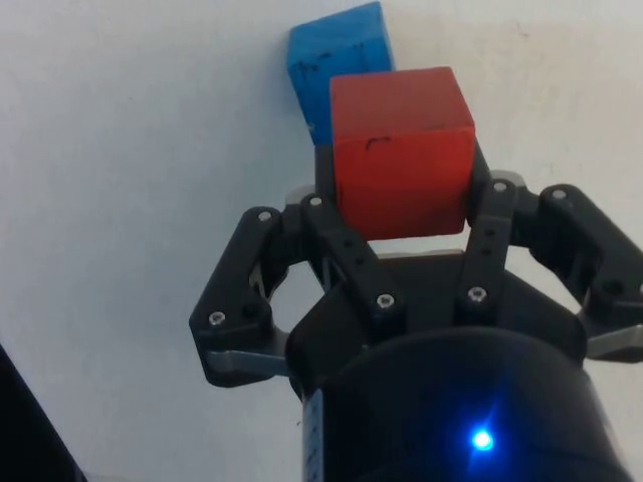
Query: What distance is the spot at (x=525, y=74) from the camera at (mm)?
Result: 343 mm.
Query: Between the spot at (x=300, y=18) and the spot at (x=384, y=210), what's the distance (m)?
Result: 0.166 m.
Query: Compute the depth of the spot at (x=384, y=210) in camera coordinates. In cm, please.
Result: 20.2 cm.
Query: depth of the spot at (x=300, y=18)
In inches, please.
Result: 12.7 in.
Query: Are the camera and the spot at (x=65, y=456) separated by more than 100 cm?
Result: No.
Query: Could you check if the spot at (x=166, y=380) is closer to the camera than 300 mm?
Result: No.
